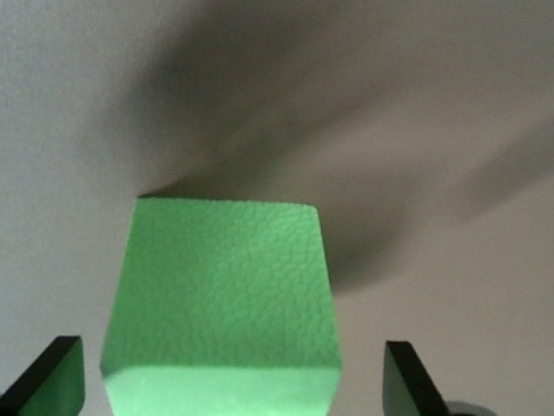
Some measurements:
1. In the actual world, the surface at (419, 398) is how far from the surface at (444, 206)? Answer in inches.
2.9 in
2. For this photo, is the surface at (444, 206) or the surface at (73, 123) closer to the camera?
the surface at (73, 123)
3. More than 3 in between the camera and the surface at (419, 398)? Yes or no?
yes
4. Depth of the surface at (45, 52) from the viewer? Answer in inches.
5.1 in
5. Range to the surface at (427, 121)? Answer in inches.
5.9 in
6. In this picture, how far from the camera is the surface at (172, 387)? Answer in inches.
5.3 in
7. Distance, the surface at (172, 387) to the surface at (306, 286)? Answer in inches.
1.8 in
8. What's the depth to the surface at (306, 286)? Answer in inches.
5.8 in
